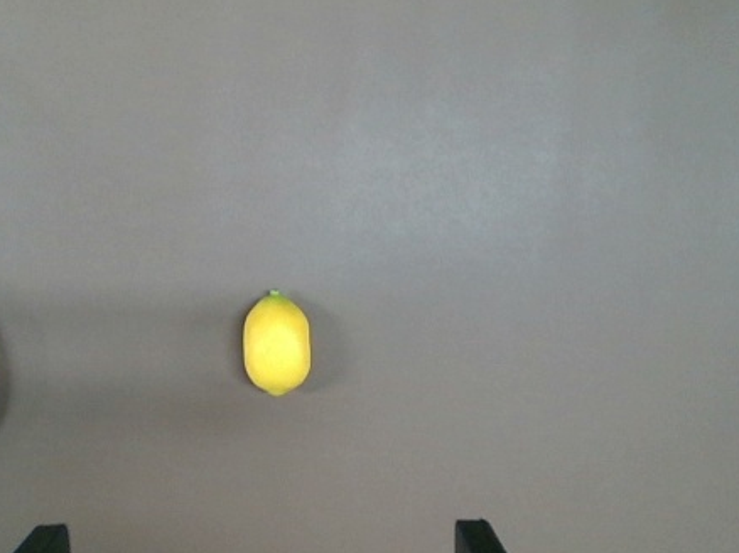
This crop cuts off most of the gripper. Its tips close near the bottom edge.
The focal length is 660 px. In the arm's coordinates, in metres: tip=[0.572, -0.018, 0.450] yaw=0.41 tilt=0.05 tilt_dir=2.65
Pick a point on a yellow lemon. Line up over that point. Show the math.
Yellow lemon: pixel (277, 344)
Spot straight below the gripper: (304, 326)
Offset right in the picture ≈ -0.023 m
Offset up in the picture ≈ -0.014 m
Picture right, in the arm's axes = (cos(yaw), sin(yaw)) = (cos(0.41), sin(0.41)) = (0.917, 0.399)
Picture up, in the arm's axes = (-sin(yaw), cos(yaw)) = (-0.399, 0.917)
Move = offset right * picture right + offset up * picture up = -0.023 * (0.917, 0.399) + (-0.014) * (-0.399, 0.917) = (-0.016, -0.022) m
New position = tip + move = (0.572, -0.018) + (-0.016, -0.022) = (0.556, -0.040) m
Distance to move = sqrt((-0.016)^2 + (-0.022)^2) = 0.027 m
Lined up before moving (within 0.02 m)? 0.027 >= 0.02, so no
